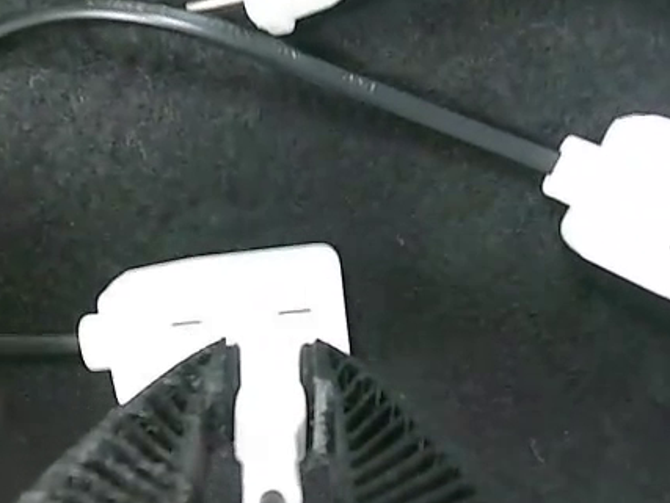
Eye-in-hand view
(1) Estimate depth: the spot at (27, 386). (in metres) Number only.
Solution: 0.161
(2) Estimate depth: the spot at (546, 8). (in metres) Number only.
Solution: 0.133
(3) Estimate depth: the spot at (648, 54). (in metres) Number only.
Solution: 0.134
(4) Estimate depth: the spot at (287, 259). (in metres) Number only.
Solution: 0.137
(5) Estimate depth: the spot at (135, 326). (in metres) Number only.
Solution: 0.135
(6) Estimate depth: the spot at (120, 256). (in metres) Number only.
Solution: 0.151
